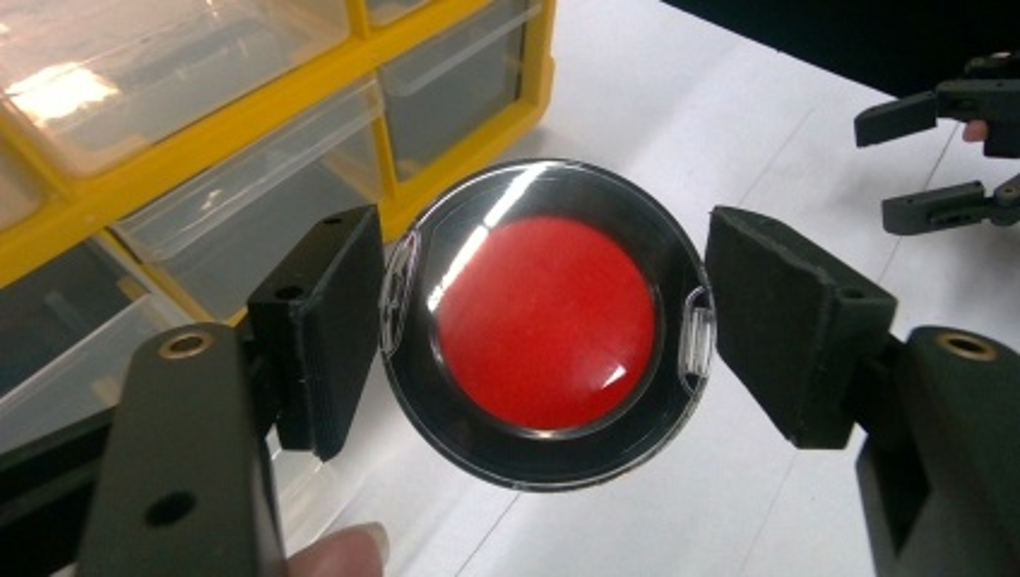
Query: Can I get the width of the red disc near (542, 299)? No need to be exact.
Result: approximately 0.04m
